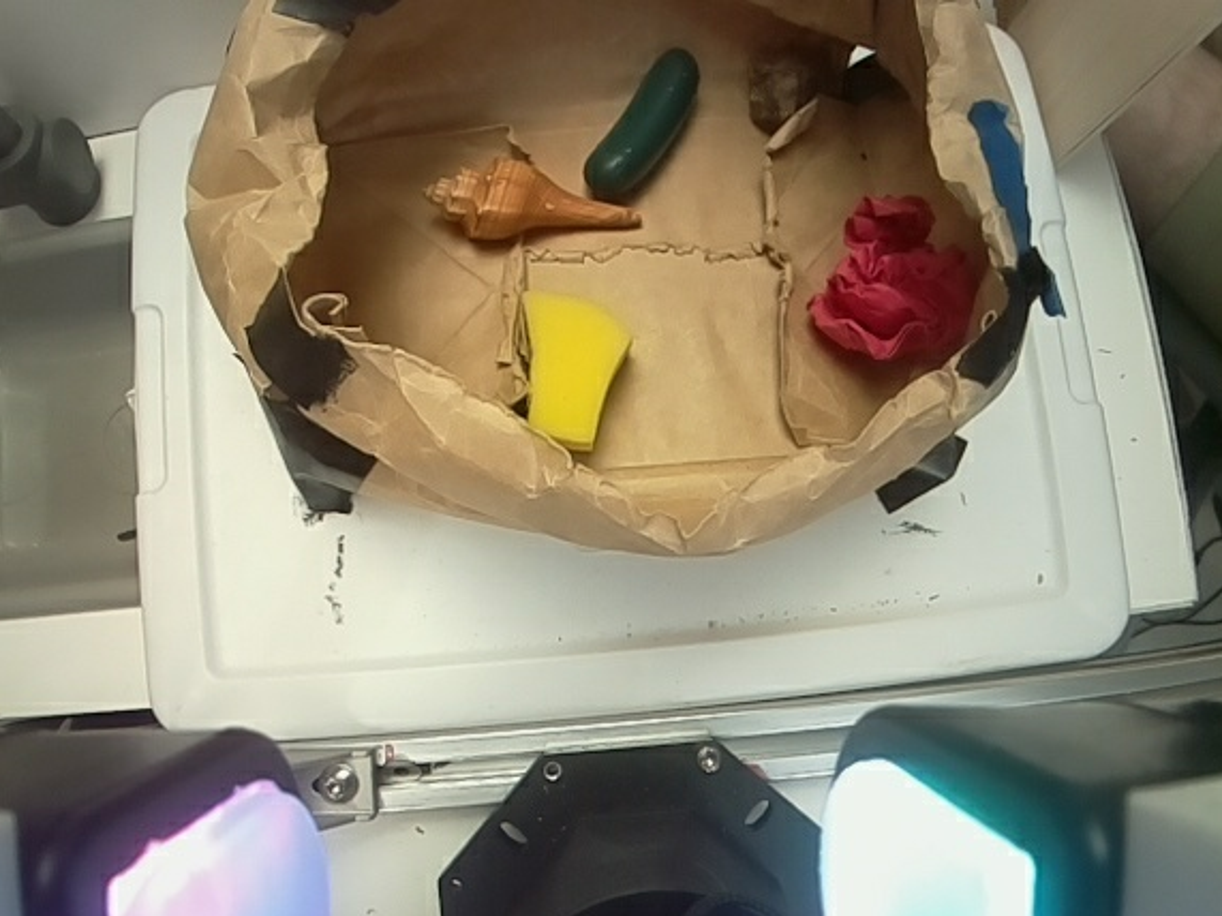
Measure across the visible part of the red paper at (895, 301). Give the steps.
True size: about 5.8 cm
Edge pixels: (869, 361), (934, 216)
Size in the image = sqrt((934 - 869)^2 + (361 - 216)^2) = 159 px
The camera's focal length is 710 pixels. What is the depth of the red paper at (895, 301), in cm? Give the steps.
Depth = focal length * true size / size in the image = 710 * 5.8 / 159 = 25.9 cm
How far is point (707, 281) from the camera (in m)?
0.290
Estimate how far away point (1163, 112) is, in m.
0.398
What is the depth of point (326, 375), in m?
0.172
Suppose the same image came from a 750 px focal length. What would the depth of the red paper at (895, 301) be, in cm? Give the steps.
Depth = focal length * true size / size in the image = 750 * 5.8 / 159 = 27.4 cm
